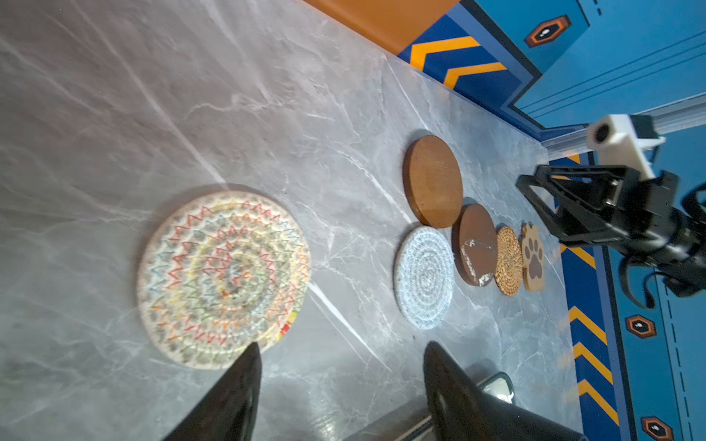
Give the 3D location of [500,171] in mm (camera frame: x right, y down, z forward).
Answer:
(282, -76, 447)

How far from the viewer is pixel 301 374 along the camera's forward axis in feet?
0.622

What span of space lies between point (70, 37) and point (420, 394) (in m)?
0.375

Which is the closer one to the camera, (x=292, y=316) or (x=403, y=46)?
(x=292, y=316)

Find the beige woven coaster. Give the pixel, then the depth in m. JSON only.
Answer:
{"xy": [224, 279], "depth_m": 0.159}

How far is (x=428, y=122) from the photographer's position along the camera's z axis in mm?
329

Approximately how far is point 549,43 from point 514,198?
23.7 cm

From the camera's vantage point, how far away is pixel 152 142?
0.150 meters

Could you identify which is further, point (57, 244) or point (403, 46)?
point (403, 46)

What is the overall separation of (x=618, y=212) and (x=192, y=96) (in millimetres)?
383

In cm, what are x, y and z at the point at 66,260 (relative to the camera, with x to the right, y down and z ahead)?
(-13.9, 2.1, 12.4)

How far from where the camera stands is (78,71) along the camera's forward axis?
134 millimetres

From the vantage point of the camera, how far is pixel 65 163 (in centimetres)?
12.7

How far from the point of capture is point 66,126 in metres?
0.129

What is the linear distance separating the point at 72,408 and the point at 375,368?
201 millimetres

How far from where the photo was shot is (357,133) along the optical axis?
9.83 inches

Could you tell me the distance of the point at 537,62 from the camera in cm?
36.7

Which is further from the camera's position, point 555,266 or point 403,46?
point 555,266
